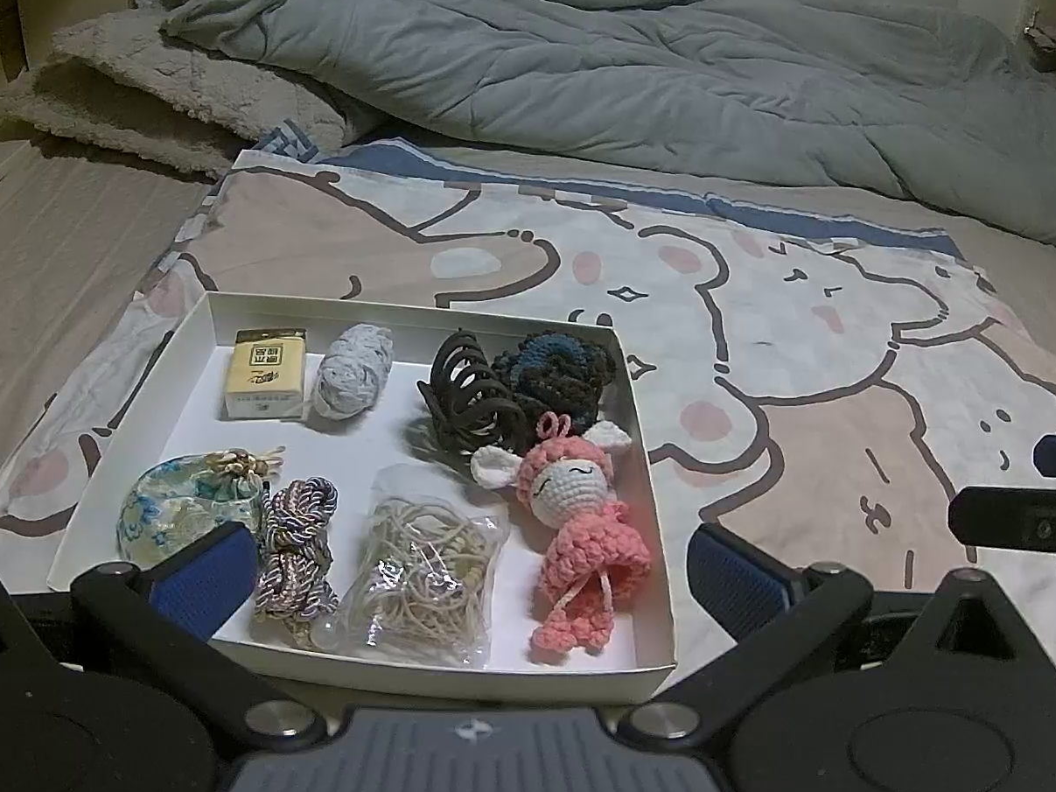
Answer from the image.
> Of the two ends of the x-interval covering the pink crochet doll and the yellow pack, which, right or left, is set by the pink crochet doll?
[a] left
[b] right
[b]
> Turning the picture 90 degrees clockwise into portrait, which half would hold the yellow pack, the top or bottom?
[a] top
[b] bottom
[a]
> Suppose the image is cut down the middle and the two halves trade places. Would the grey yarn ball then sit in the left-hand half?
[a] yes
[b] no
[b]
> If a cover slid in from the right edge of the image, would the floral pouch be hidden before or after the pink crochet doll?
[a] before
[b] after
[b]
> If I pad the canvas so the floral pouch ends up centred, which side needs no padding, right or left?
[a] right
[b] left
[a]
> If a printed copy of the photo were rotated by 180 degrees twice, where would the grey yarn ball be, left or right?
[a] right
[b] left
[b]
